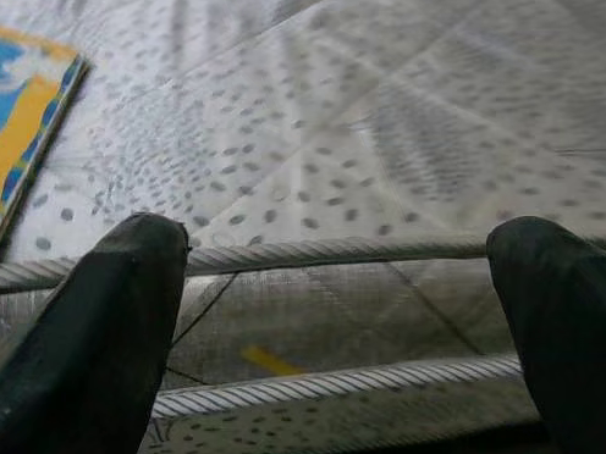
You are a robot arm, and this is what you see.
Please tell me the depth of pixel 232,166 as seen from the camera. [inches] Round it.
10in
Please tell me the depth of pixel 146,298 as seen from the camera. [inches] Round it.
3in
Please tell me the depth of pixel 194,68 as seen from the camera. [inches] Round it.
12in
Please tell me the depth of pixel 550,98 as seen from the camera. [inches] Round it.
14in
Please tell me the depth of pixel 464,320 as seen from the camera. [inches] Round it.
10in
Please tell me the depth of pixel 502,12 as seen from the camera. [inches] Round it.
17in
